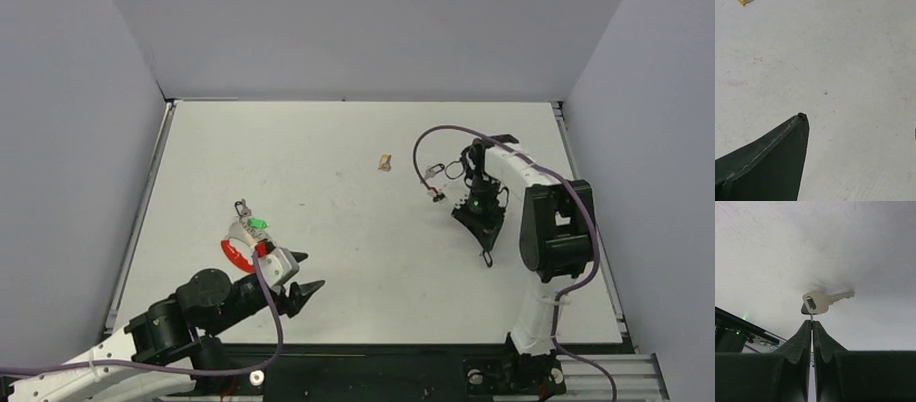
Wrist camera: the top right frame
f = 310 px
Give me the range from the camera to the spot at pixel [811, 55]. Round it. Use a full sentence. The z-distance from the camera to the spot at pixel [811, 55] is 46 cm.
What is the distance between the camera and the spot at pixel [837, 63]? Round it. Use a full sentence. The depth of the spot at pixel [837, 63] is 44 cm.
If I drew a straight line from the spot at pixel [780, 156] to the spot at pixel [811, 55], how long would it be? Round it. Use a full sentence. The estimated distance from the spot at pixel [811, 55] to the spot at pixel [780, 156] is 36 cm.
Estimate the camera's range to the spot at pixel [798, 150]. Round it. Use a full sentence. From where the picture was taken, the spot at pixel [798, 150] is about 14 cm away.
